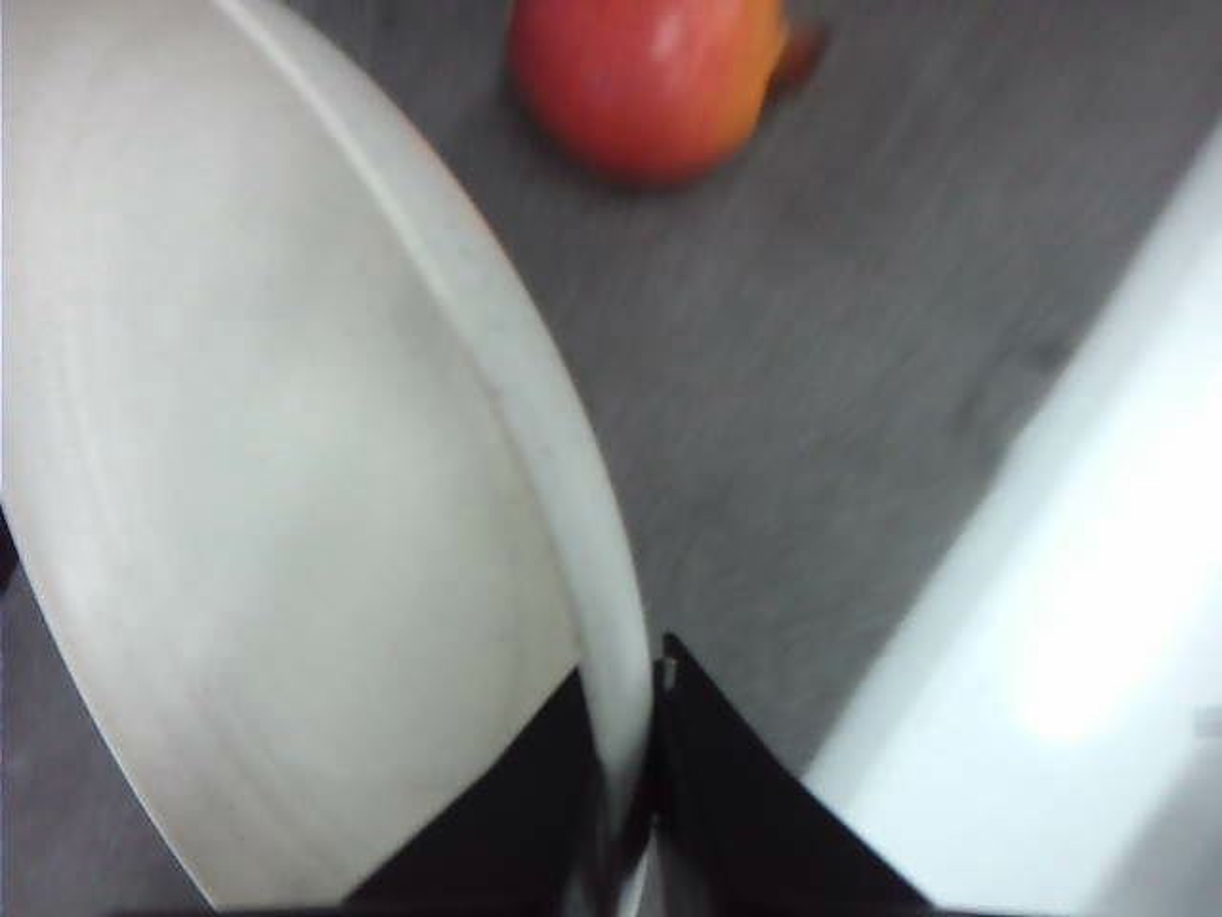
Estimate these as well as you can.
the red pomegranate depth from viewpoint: 24.1 cm
